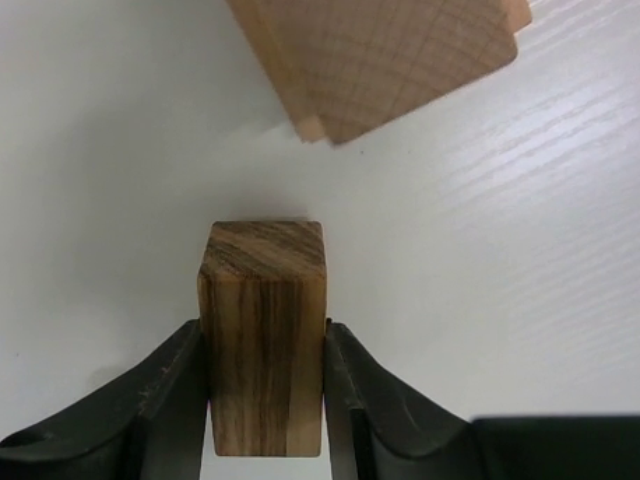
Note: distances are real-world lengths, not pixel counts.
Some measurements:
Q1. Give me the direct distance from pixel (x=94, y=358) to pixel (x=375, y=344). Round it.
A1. 9 cm

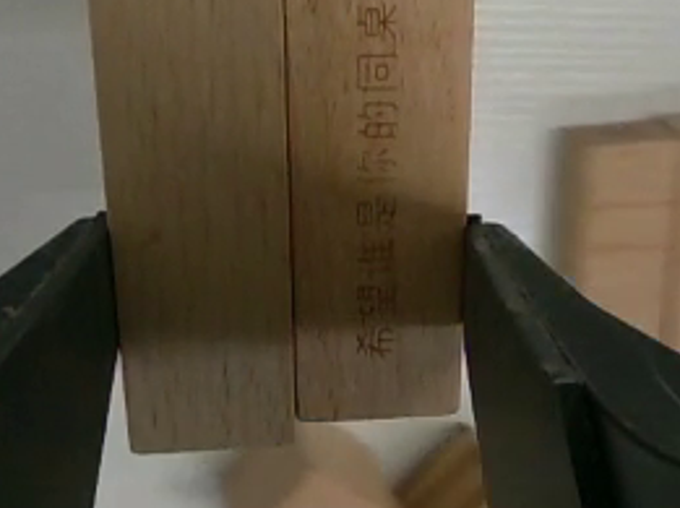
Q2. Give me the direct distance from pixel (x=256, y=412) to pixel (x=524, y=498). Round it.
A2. 6 cm

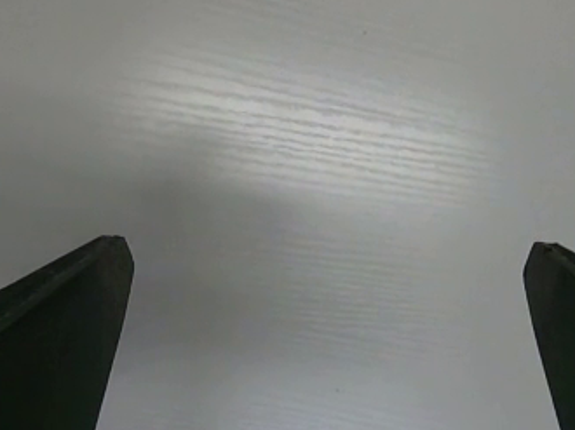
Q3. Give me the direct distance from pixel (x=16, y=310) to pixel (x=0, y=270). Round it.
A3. 23 cm

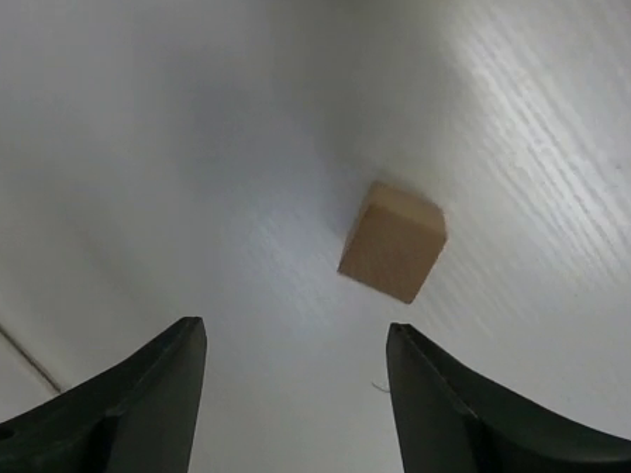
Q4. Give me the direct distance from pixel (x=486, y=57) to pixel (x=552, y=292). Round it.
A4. 9 cm

